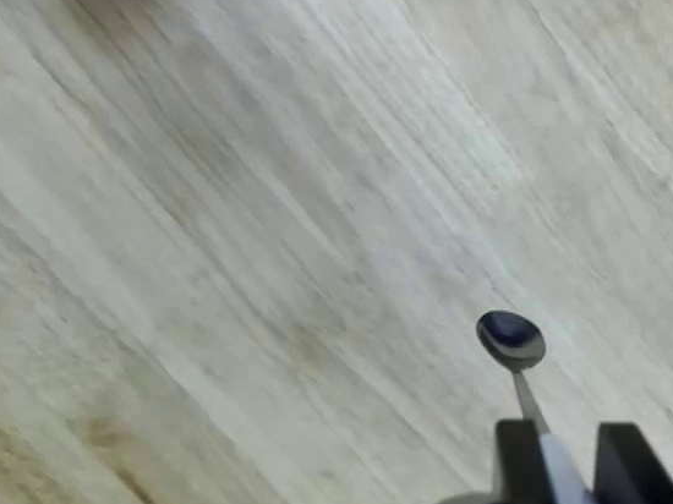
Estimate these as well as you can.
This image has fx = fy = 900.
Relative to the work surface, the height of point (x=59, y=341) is 0.0 cm.
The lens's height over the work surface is 44.8 cm.
